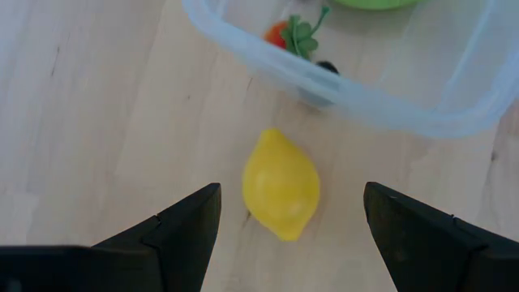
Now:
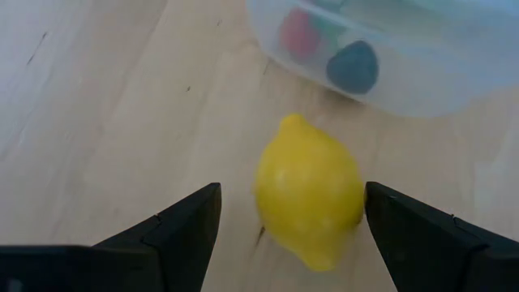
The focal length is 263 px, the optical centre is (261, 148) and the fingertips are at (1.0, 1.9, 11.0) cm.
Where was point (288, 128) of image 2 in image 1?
[265, 144]
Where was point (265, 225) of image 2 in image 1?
[251, 211]
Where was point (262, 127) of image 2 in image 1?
[248, 131]
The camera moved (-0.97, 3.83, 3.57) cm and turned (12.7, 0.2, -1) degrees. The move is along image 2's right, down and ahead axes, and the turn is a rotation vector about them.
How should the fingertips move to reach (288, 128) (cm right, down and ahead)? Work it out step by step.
Match in image 1: (265, 144)
Lens distortion: small
Without the rotation = (265, 144) rotated by (-12.7, -0.2, 1) degrees = (264, 203)
Parallax in y = 203 - 128 = 75 px
Pixels from centre = 203 - 148 = 55 px
Depth = (focal length · move down - pixels from centre · move ahead) / parallax = (263 · 3.83 - 55 · 3.57) / 75 = (1007.29 - 196.35) / 75 = 810.94 / 75 = 10.8 cm
Right of the camera = (x - centre x) · depth / focal length = (288 - 261) · 10.8 / 263 = 1.1 cm
Down from the camera = (y - centre y) · depth / focal length = (128 - 148) · 10.8 / 263 = -0.8 cm
Offset = (right, down, depth) - fingertips = (1.1, -0.8, 10.8) - (1.0, 1.9, 11.0) = (0.1, -2.7, -0.2) cm
Between the fingers? no
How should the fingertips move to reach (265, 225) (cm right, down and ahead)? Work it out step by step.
Match in image 1: (251, 211)
Lens distortion: small
Without the rotation = (251, 211) rotated by (-12.7, -0.2, 1) degrees = (247, 277)
Parallax in y = 277 - 225 = 52 px
Pixels from centre = 277 - 148 = 129 px
Depth = (focal length · move down - pixels from centre · move ahead) / parallax = (263 · 3.83 - 129 · 3.57) / 52 = (1007.29 - 460.53) / 52 = 546.76 / 52 = 10.5 cm
Right of the camera = (x - centre x) · depth / focal length = (265 - 261) · 10.5 / 263 = 0.2 cm
Down from the camera = (y - centre y) · depth / focal length = (225 - 148) · 10.5 / 263 = 3.1 cm
Offset = (right, down, depth) - fingertips = (0.2, 3.1, 10.5) - (1.0, 1.9, 11.0) = (-0.8, 1.2, -0.5) cm
Between the fingers? yes
